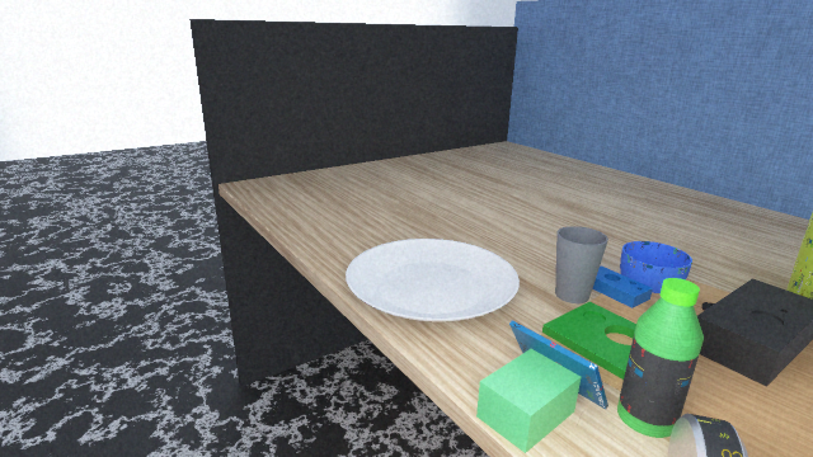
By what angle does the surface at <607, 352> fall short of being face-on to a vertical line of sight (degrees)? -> Around 1 deg.
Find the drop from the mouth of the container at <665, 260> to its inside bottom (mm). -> Around 42mm.
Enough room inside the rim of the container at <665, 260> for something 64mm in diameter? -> Yes.
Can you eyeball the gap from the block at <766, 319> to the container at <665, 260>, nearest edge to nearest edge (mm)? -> Around 73mm.
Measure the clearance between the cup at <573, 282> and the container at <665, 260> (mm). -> Around 73mm.
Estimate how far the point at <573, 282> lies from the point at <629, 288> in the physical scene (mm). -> Around 92mm.
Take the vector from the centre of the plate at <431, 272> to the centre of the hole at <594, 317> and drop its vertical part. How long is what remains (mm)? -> Around 237mm.
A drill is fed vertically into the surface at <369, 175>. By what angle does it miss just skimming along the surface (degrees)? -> Around 90 deg.
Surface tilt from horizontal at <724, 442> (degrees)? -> Around 13 deg.
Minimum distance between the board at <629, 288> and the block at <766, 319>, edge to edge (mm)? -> Around 91mm.
